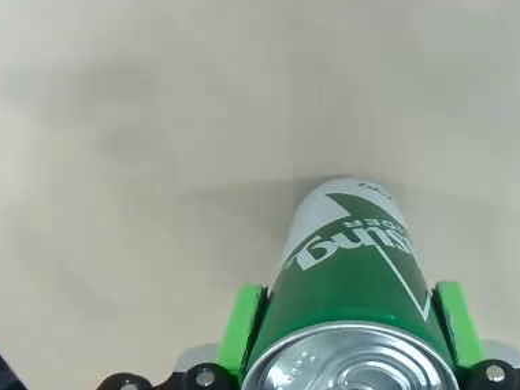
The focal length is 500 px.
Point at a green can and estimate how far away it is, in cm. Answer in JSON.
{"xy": [349, 387], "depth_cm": 10.5}
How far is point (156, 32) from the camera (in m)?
0.212
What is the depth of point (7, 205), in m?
0.236
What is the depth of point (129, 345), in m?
0.254
